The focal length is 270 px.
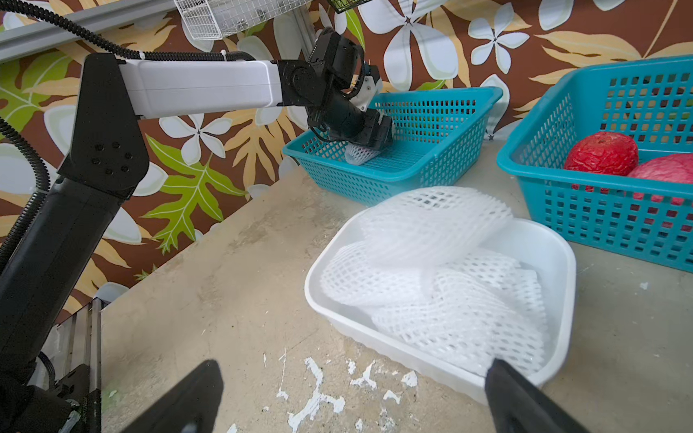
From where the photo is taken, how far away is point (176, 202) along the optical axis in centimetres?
65.6

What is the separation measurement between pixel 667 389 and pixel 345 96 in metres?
0.488

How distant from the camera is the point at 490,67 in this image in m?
0.492

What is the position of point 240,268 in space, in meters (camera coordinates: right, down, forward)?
(-0.191, 0.087, 0.497)

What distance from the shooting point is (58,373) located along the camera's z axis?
452 millimetres

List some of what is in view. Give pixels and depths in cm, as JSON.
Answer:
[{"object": "white tray", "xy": [564, 272], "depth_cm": 22.4}]

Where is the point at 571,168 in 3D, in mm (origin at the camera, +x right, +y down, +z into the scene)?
(280, -55, 337)

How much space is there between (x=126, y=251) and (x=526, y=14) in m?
0.861

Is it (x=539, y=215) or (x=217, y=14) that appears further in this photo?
(x=217, y=14)

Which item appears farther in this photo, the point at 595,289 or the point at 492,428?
the point at 595,289

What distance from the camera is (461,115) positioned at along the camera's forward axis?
493 mm

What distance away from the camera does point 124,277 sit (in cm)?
62.3

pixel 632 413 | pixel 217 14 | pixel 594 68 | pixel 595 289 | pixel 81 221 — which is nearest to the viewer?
pixel 632 413

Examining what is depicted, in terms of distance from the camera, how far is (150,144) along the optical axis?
0.596 meters

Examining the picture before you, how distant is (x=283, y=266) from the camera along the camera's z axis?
0.459 metres

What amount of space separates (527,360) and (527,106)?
1.472ft

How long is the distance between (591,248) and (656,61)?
0.242 meters

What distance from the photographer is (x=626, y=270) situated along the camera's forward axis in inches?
10.42
